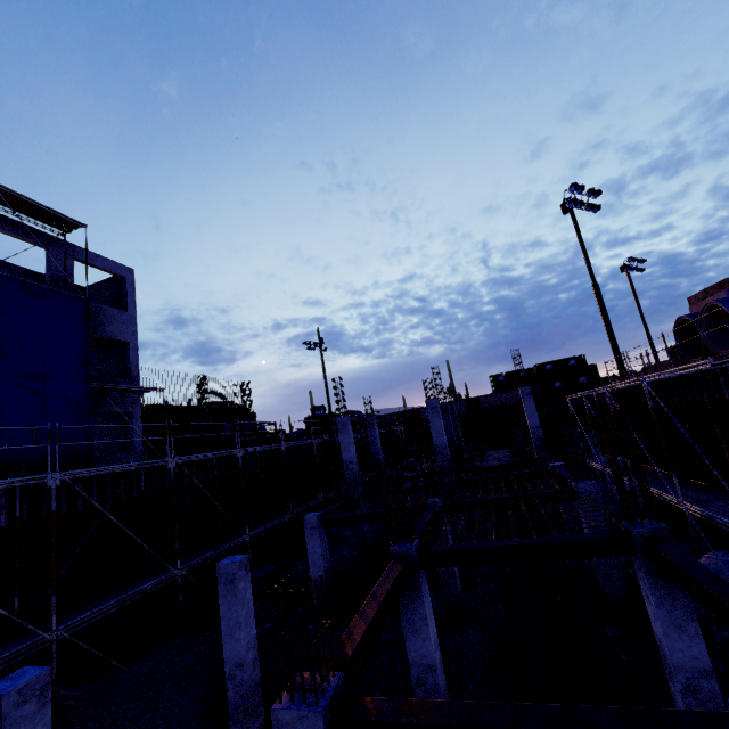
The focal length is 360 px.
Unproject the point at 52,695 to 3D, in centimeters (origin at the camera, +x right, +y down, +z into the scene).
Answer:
(-769, 817, 900)

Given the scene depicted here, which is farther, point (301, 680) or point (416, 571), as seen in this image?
point (416, 571)

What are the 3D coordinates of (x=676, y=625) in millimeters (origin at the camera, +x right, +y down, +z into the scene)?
(5779, 4849, 6762)

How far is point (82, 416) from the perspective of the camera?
15805 millimetres

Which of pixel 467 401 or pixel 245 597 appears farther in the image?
pixel 467 401

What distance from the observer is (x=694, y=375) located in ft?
39.4

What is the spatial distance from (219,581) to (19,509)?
6.27 metres

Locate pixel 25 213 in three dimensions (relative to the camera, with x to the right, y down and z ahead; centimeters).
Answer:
(-1550, -690, 1667)

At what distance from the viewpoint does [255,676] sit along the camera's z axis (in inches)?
380

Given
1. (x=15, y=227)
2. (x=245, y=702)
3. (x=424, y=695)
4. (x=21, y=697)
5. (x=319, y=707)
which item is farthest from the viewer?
(x=15, y=227)

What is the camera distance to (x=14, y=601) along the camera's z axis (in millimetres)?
9844

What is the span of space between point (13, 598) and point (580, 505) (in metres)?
16.8

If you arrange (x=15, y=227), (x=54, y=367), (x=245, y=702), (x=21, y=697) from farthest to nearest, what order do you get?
(x=15, y=227), (x=54, y=367), (x=245, y=702), (x=21, y=697)

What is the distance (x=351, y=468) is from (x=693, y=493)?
13779mm

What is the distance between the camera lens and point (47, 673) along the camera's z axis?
18.6 feet

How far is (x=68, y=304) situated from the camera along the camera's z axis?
16.3m

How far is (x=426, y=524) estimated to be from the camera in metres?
10.8

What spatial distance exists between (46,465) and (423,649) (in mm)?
15096

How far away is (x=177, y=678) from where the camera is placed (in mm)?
10969

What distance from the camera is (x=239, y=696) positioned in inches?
365

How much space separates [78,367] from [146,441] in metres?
6.06

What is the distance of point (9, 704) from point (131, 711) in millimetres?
6526

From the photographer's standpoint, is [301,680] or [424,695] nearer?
[301,680]
